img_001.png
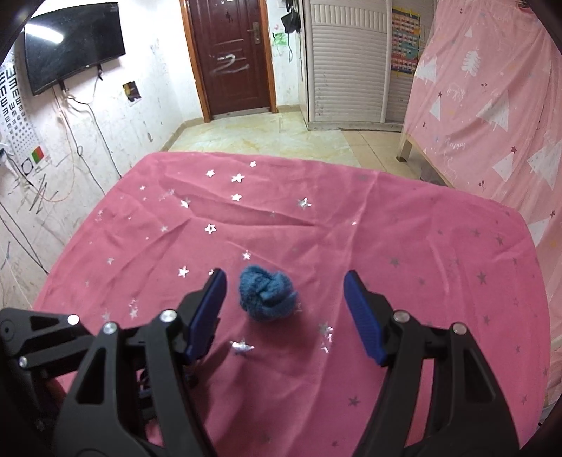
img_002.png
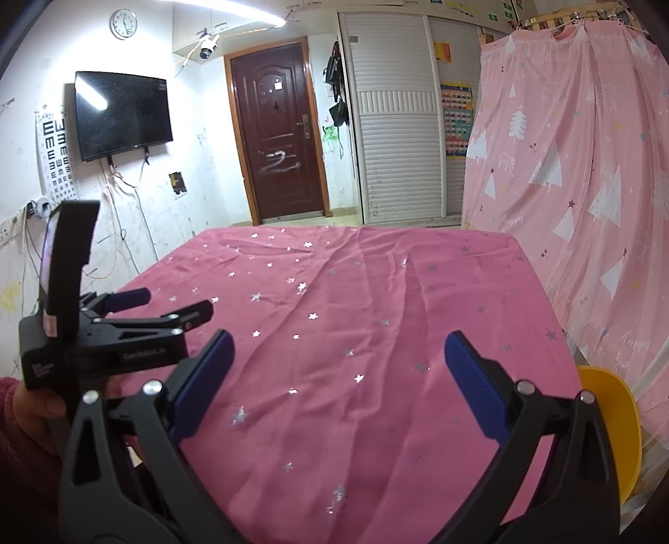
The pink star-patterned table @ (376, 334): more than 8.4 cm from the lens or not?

yes

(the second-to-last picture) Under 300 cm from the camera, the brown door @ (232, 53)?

yes

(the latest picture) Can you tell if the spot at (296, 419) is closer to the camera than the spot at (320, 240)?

yes

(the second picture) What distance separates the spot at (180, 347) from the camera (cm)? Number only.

12.5

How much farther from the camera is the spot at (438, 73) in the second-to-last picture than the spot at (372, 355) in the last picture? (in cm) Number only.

65.7

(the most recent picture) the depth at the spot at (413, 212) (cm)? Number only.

221.8

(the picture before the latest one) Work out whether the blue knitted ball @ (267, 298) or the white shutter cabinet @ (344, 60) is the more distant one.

white shutter cabinet

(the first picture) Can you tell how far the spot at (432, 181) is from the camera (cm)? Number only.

126.8

